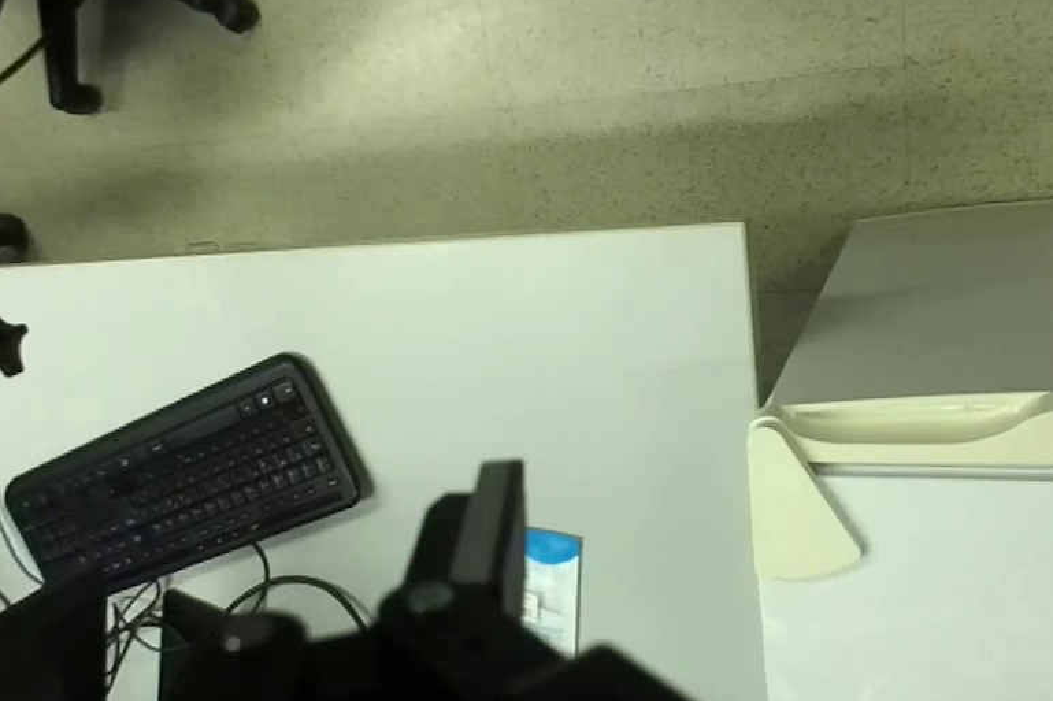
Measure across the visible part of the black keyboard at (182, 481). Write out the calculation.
True span ≈ 16.8 cm
Edges: (151, 414), (218, 556)
Span in the image = √((218 − 151)² + (556 − 414)²) = 157 px
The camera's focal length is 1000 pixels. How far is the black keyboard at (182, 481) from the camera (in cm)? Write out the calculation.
Depth = focal length × true span ÷ span in the image = 1000 × 16.8 ÷ 157 = 107.0 cm
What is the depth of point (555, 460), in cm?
89.8
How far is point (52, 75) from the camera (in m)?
1.750
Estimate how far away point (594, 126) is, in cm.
156.7
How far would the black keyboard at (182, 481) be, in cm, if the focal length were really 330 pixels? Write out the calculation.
Depth = focal length × true span ÷ span in the image = 330 × 16.8 ÷ 157 = 35.3 cm
